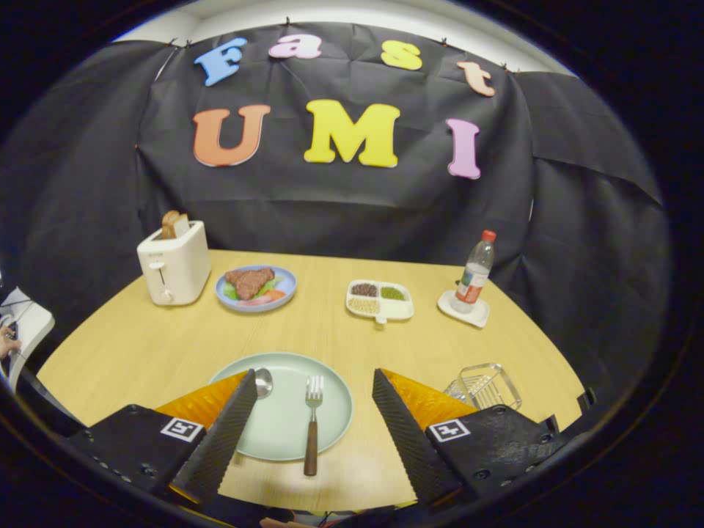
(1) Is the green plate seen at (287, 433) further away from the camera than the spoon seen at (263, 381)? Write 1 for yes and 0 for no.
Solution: 0
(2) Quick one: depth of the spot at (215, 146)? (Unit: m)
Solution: 0.696 m
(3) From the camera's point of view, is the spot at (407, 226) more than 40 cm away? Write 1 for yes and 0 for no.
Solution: 1
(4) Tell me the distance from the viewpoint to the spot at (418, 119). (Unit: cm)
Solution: 76.6 cm
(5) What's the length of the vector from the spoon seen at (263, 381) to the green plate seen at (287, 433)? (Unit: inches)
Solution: 3.9 in
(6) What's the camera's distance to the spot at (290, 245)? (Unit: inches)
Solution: 36.5 in
